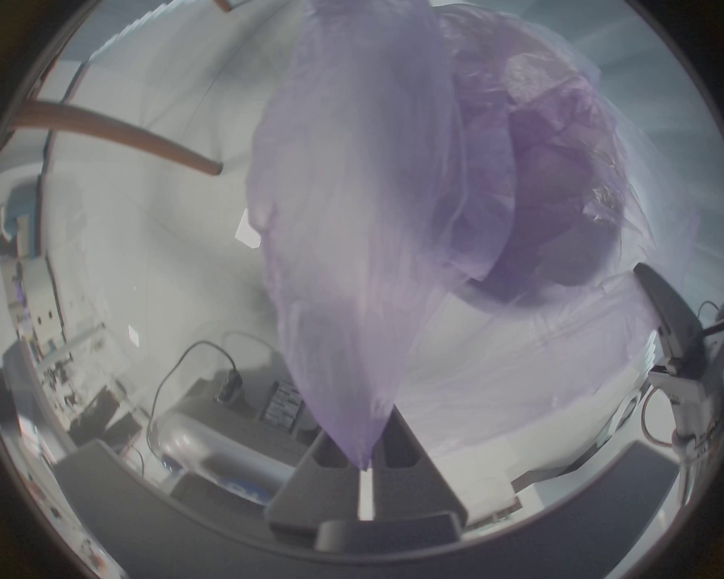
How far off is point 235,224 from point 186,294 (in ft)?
0.78

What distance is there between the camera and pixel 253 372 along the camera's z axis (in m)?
0.42

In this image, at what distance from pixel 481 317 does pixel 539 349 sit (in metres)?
0.24

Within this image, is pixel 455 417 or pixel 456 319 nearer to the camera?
pixel 456 319

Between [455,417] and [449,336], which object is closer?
[449,336]

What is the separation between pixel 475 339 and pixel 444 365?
3.62 inches

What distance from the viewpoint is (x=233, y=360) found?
0.41 meters

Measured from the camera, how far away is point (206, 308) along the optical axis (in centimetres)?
37.7

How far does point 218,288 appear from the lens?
36.1cm

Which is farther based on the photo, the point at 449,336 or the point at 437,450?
the point at 437,450

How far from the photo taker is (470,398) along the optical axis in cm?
44.2

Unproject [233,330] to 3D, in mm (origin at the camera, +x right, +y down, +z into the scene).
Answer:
(-295, 92, 389)

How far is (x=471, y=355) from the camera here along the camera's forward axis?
398 mm

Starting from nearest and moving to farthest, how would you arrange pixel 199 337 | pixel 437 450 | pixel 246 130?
pixel 246 130, pixel 199 337, pixel 437 450

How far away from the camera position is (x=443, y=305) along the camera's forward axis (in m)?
0.36

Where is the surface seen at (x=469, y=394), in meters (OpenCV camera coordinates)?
(0.281, 0.276, 0.438)

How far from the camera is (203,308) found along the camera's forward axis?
1.237 ft

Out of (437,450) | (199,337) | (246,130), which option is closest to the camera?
(246,130)

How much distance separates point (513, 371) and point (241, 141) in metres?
0.81

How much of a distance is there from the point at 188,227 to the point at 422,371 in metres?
0.60

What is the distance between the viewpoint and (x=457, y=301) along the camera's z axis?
35.9cm

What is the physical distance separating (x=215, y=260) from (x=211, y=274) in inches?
1.42

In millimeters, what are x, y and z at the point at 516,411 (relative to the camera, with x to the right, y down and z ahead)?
(499, 396, 465)
